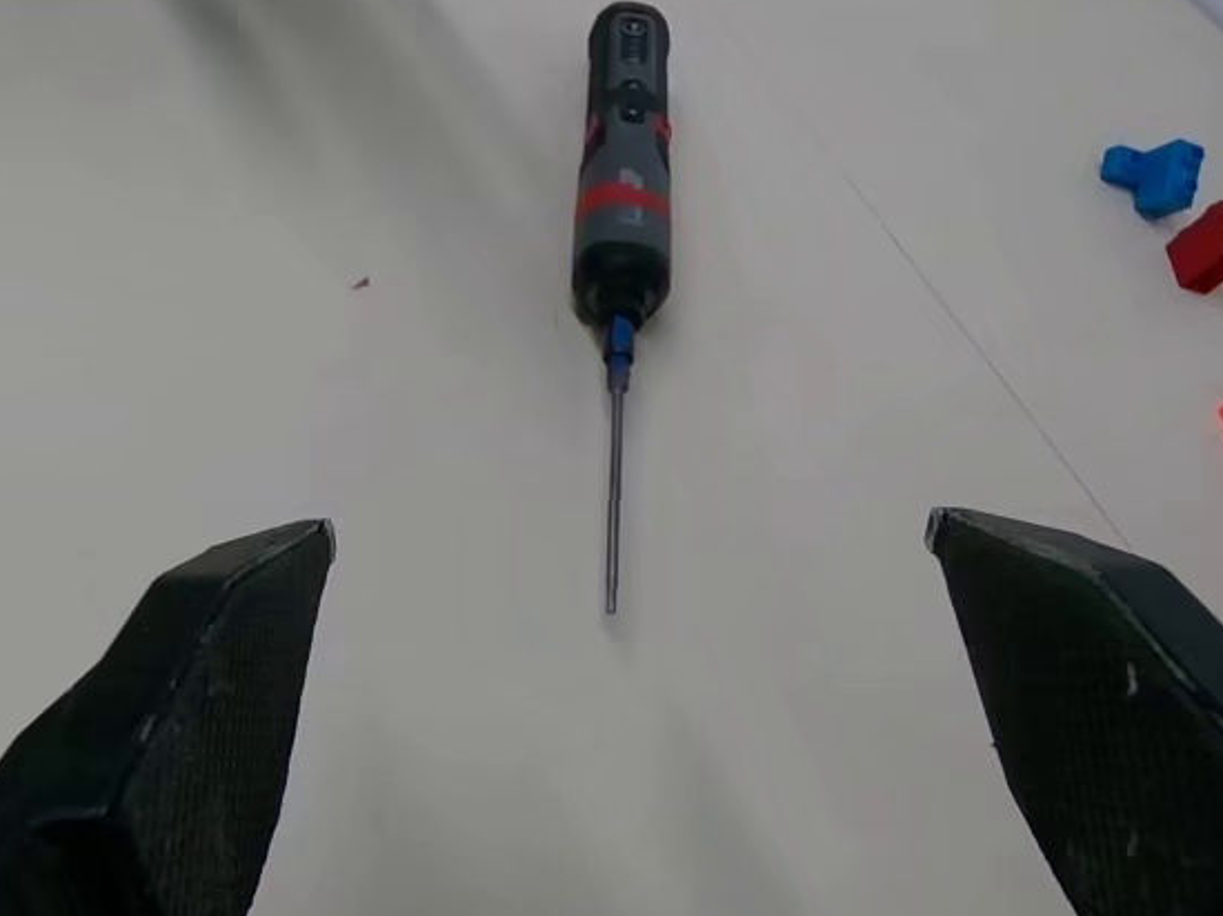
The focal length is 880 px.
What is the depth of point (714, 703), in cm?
23.2
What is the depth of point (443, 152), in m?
0.309
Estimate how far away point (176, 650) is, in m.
0.066
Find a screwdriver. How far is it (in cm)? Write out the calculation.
Location: (619, 165)
Opposite edges: (574, 307), (659, 307)
Span in the image = 659 - 574 = 85 px
Physical span ≈ 2.7 cm
Depth = focal length × physical span / span in the image = 880 × 2.7 / 85 = 28.0 cm
